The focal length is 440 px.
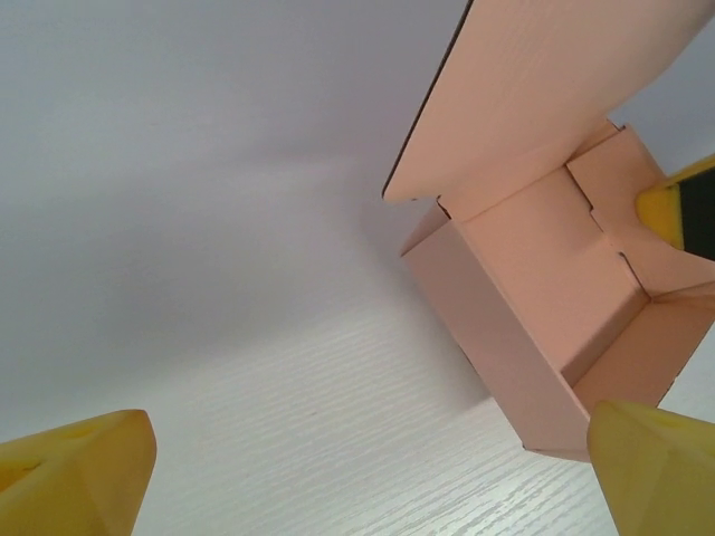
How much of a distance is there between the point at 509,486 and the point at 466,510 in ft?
0.087

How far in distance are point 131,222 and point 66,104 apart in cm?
6.6

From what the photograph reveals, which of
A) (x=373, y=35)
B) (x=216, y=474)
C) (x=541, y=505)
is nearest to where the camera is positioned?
(x=216, y=474)

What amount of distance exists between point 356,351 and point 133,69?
0.179 metres

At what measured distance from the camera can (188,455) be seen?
185mm

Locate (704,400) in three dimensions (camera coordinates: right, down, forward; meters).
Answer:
(0.210, 0.079, 0.260)

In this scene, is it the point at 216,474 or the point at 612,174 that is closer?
the point at 216,474

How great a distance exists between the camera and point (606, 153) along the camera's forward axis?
0.223 meters

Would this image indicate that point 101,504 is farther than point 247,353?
No

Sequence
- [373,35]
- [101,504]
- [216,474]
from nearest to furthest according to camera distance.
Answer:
1. [101,504]
2. [216,474]
3. [373,35]

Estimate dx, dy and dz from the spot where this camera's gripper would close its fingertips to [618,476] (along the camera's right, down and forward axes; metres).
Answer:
(0.049, 0.005, -0.010)

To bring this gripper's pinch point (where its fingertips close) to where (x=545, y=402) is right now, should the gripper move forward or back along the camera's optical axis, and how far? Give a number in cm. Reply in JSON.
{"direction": "forward", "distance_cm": 7.2}

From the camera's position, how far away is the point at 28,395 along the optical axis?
0.574ft

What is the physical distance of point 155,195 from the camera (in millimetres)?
206

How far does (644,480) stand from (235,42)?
254 mm

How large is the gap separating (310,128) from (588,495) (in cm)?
24.3

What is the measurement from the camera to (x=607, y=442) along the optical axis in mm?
86

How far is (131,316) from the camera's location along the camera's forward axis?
0.628ft

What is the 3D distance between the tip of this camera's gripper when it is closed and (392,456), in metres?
0.127

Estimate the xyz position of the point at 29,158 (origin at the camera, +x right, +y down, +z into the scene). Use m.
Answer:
(-0.146, -0.050, 0.196)

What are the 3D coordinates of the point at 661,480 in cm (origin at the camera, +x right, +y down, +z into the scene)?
(5.0, 3.5, 7.1)

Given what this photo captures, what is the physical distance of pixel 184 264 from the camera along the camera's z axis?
0.202m

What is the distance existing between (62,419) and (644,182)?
0.286 m

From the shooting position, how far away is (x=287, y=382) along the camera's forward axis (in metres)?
0.202

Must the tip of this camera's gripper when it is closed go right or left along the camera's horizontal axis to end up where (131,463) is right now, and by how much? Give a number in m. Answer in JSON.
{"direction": "left", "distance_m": 0.047}

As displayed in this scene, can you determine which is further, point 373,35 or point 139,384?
point 373,35

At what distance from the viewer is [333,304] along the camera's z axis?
216 mm
